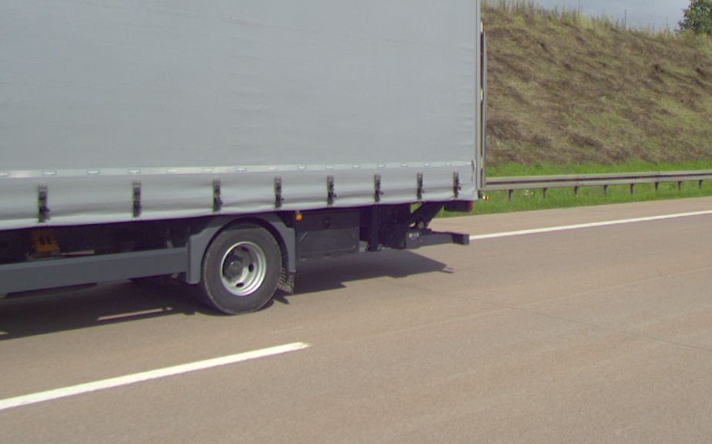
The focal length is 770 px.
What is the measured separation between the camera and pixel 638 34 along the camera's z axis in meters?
47.1

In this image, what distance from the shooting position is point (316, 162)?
23.4 ft

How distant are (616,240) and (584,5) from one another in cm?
3609

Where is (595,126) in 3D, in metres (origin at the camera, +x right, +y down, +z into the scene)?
(9.71, -3.71, 30.47)

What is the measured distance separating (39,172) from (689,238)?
9.96m

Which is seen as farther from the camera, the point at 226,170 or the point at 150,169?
the point at 226,170

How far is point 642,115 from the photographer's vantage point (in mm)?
33925

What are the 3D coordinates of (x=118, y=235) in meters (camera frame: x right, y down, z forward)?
(-1.94, 0.10, 6.41)

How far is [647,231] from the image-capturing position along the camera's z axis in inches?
517

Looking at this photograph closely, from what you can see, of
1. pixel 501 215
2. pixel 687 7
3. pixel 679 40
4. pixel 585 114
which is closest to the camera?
pixel 501 215

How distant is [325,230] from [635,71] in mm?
36258

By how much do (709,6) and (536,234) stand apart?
61.8m

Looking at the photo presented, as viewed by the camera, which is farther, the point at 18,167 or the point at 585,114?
the point at 585,114

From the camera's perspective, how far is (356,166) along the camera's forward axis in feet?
24.3

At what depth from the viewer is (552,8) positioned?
4269 cm

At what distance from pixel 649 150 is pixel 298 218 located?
2622 cm

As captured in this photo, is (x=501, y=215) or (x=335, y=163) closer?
(x=335, y=163)

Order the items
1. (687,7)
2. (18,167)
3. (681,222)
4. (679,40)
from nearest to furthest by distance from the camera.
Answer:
1. (18,167)
2. (681,222)
3. (679,40)
4. (687,7)

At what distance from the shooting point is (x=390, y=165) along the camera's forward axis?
7.72 meters

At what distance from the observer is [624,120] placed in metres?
32.4

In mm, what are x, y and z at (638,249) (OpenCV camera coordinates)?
(4031, 368, 10851)

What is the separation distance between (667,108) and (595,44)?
636 cm

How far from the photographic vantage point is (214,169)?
6436mm
